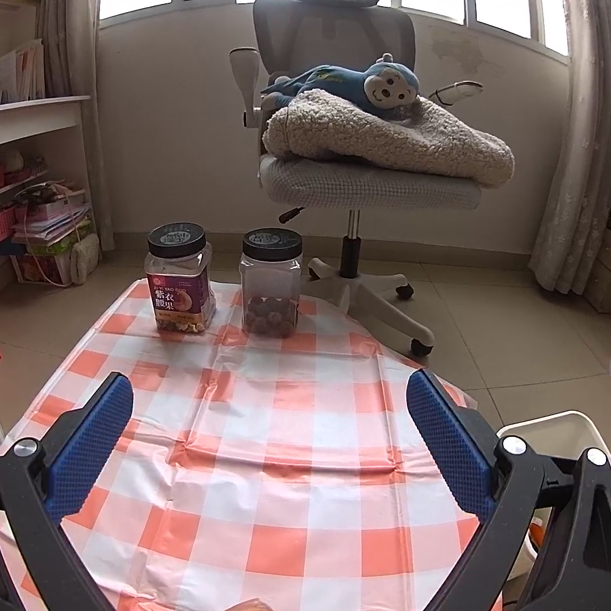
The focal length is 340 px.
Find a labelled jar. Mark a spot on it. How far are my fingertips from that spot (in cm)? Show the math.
Where the fingertips would meet: at (269, 369), depth ≈ 13.1 cm
Labelled jar: at (180, 252), depth ≈ 49.1 cm
Forward = object depth − fingertip depth = 49.1 − 13.1 = 36.0 cm
Right of the fingertips ≈ -13.2 cm
Down from the fingertips ≈ -7.6 cm
Total distance = √(forward² + right² + down²) = √(36.0² + (-13.2)² + (-7.6)²) = 39.1 cm
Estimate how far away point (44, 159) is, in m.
1.20
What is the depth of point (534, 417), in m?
0.63
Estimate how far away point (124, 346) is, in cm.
52.3
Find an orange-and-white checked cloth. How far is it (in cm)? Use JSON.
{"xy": [275, 472], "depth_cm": 33.8}
